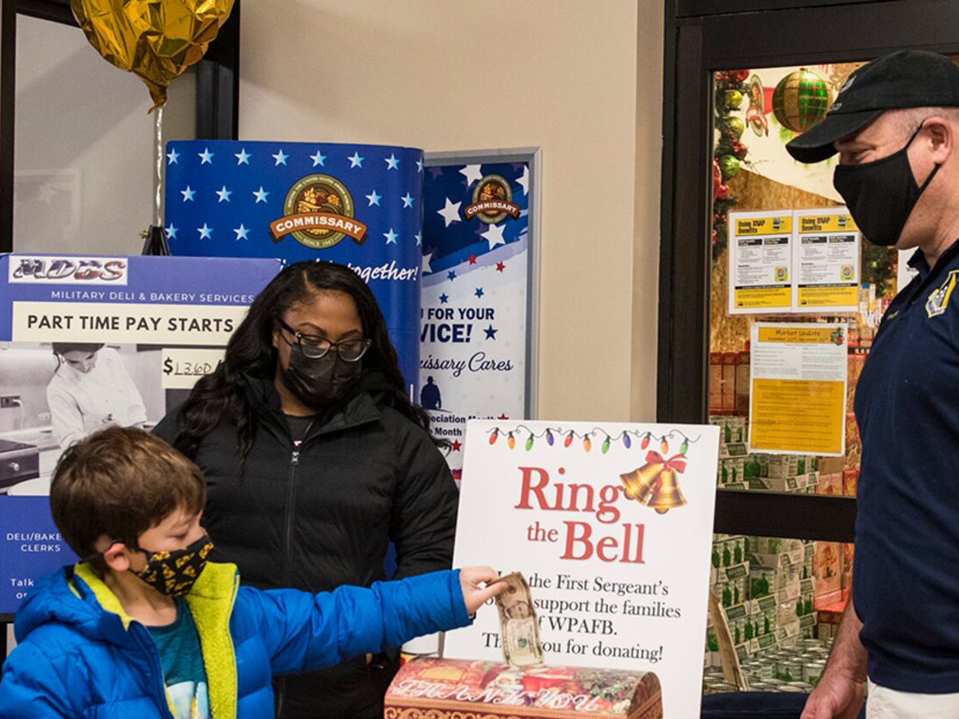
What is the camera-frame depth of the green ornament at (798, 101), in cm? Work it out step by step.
Opposite edges: (802, 68), (802, 132)
Actual span across the line of sight ≈ 14.6 cm
Apparent span = 132 − 68 = 64 px
Focal length ≈ 1370 px
Distance from the camera = focal length × actual span / apparent span = 1370 × 14.6 / 64 = 312.5 cm
